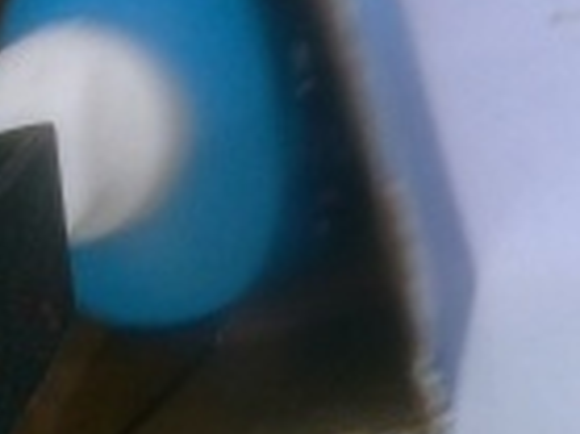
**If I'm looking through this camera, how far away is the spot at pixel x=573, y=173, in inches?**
12.1 inches

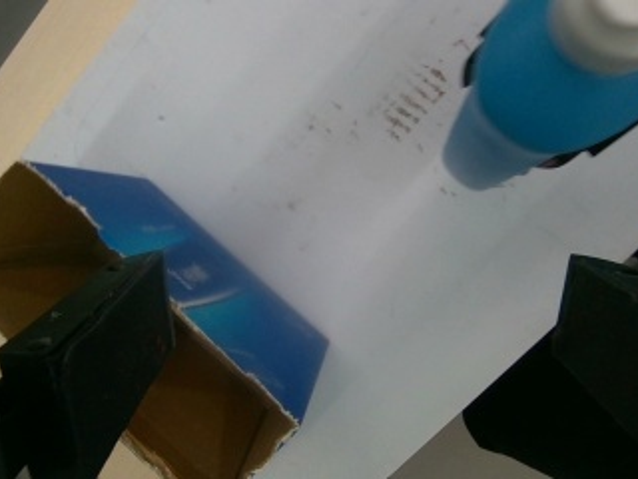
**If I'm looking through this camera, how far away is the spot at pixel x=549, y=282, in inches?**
15.7 inches

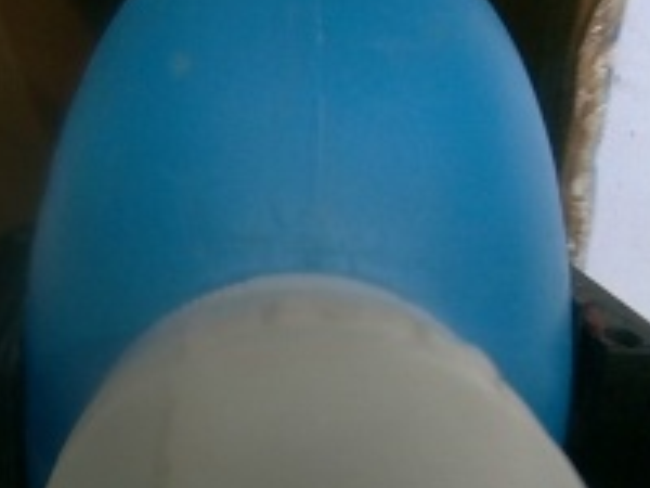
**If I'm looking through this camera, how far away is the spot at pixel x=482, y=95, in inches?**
3.0 inches

